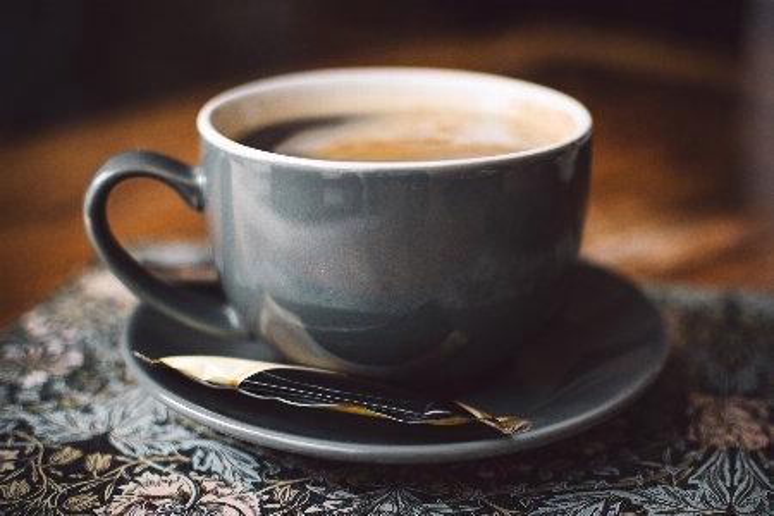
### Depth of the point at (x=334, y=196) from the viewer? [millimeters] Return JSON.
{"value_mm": 287}

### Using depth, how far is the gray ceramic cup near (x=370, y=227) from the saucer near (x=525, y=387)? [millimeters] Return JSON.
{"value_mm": 67}

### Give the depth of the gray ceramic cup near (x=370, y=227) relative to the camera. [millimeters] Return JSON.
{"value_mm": 288}

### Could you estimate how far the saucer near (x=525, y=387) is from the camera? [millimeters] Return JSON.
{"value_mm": 318}

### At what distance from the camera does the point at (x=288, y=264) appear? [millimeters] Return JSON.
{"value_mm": 299}

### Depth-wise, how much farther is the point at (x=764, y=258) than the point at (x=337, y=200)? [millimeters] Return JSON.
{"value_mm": 159}

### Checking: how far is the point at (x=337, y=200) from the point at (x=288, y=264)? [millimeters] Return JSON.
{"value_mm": 24}

